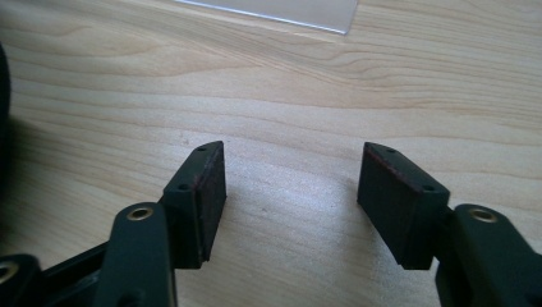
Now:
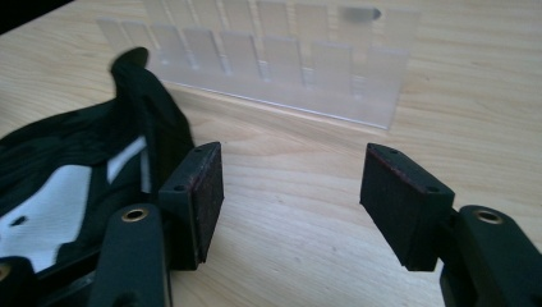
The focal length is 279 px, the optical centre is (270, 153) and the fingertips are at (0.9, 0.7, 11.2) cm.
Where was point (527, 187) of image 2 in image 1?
[525, 107]
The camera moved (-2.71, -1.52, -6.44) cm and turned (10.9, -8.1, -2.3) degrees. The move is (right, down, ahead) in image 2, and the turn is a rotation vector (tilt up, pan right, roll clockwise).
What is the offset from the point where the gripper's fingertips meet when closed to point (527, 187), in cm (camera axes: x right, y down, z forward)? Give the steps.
In image 1: (525, 107)
Lens distortion: small
With the camera's turn undone = (525, 107) rotated by (-10.9, 8.1, 2.3) degrees = (606, 170)
Shift in x = 606 - 527 = 79 px
Pixels from centre = 606 - 270 = 336 px
Depth = (focal length * move right - pixels from centre * move ahead) / shift = (279 * (-2.71) - 336 * (-6.44)) / 79 = (-756.09 - (-2163.84)) / 79 = 1407.75 / 79 = 17.8 cm
Right of the camera: about 16.6 cm
Down from the camera: about 2.2 cm
Offset = (right, down, depth) - fingertips = (16.6, 2.2, 17.8) - (0.9, 0.7, 11.2) = (15.7, 1.5, 6.6) cm
Between the fingers? no
